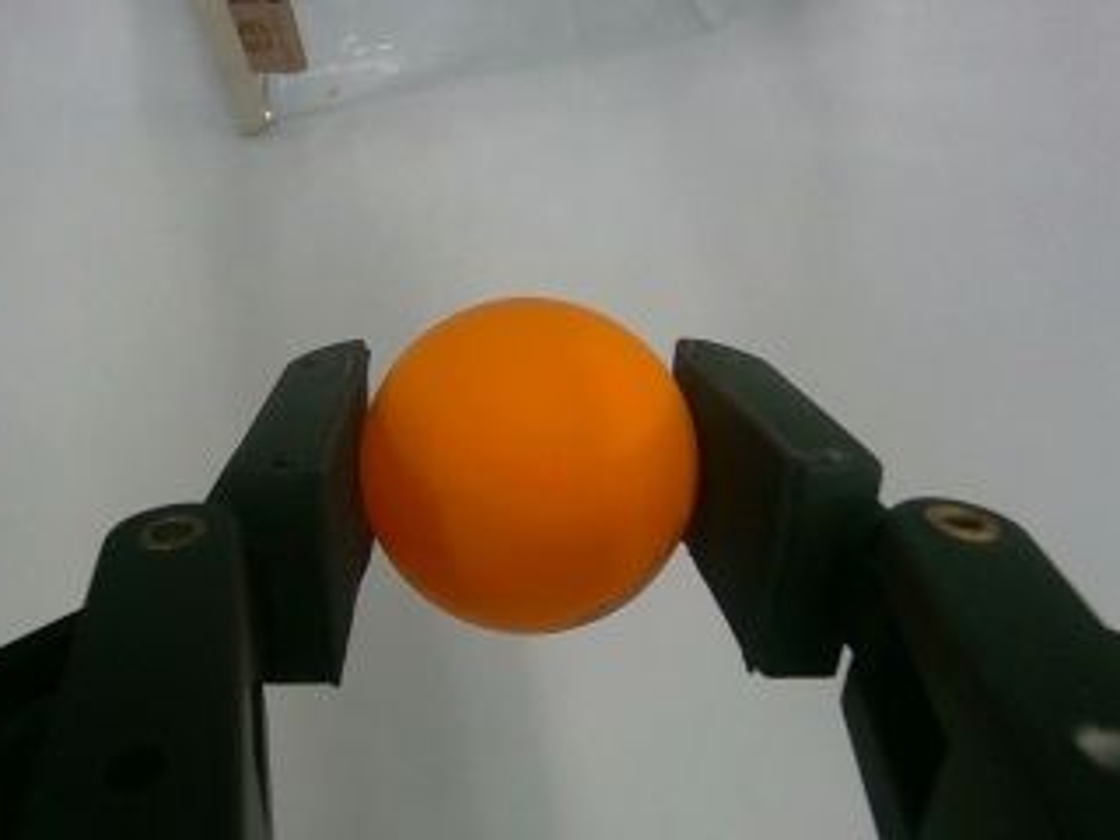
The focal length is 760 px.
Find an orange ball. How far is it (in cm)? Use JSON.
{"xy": [526, 442], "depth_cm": 8.7}
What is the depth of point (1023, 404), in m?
0.236
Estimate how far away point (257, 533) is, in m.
0.077
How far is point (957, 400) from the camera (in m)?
0.238
